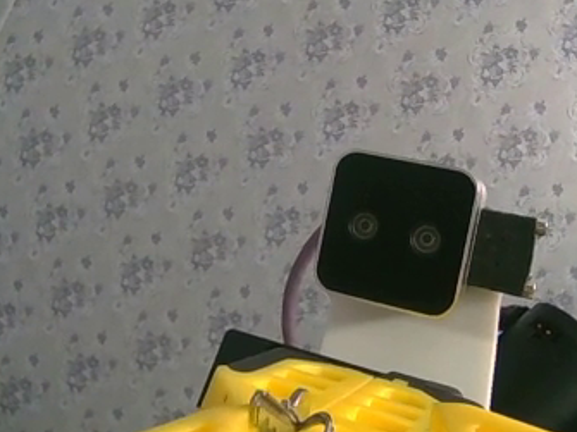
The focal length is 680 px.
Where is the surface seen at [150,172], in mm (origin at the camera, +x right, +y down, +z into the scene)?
(-149, -47, 742)

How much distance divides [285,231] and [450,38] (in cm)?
26.7

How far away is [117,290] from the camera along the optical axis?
75.0cm

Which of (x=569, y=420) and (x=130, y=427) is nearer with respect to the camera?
(x=569, y=420)

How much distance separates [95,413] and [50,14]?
0.447 m

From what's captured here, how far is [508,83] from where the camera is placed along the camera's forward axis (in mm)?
685

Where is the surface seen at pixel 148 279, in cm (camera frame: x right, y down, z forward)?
(-15.0, 6.8, 74.3)

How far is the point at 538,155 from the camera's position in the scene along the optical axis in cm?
68.3

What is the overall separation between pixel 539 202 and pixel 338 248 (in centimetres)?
56.9

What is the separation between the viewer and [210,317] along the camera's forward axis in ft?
2.395

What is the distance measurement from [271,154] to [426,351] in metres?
0.552

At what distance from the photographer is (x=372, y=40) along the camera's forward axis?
2.308 feet

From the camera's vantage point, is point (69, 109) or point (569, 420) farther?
point (69, 109)

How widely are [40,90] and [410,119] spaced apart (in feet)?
1.356

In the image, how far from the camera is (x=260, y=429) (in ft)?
0.307

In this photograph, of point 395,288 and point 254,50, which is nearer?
point 395,288

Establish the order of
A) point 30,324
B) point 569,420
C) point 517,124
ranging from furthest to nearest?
point 30,324
point 517,124
point 569,420

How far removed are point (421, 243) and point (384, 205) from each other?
1.3cm

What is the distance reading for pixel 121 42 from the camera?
0.747 metres

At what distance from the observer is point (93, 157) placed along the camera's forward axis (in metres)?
0.754

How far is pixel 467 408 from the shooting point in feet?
0.287

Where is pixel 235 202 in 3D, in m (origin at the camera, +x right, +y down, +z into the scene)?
(-0.056, -0.015, 0.728)

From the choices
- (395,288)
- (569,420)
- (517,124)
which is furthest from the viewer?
(517,124)
